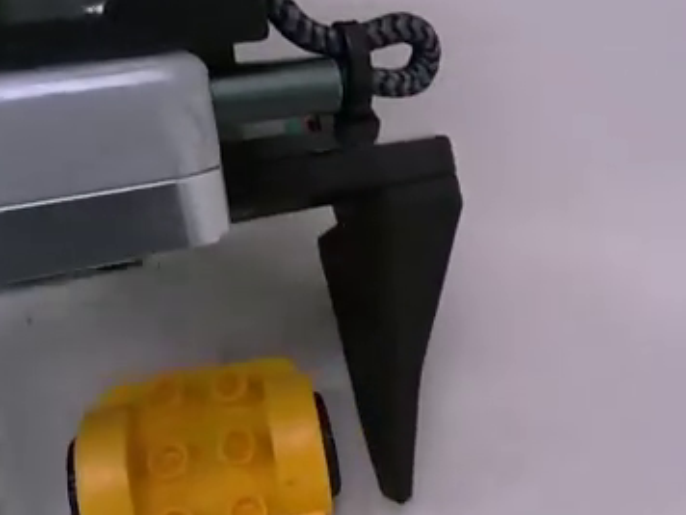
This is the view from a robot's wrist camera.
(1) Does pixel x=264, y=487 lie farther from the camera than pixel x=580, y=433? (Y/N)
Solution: N
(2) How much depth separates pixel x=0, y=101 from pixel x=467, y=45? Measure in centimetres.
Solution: 19.3 centimetres
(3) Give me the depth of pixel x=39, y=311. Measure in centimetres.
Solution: 22.2 centimetres
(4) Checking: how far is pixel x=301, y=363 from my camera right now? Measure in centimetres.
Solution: 21.5 centimetres
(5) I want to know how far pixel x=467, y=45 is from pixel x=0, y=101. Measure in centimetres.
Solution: 22.3 centimetres
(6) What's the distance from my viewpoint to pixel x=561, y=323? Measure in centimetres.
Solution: 22.5 centimetres
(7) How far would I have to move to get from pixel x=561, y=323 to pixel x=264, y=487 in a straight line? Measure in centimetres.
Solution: 10.4 centimetres
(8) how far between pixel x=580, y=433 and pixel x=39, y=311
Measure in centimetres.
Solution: 15.8 centimetres
